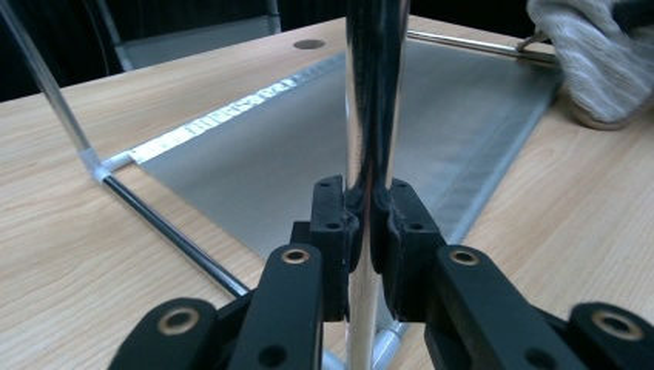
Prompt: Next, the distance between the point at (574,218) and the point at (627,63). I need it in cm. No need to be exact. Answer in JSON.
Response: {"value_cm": 19}

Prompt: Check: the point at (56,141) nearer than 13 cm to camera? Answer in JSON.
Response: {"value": false}

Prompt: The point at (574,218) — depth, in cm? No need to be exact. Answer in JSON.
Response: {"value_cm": 23}

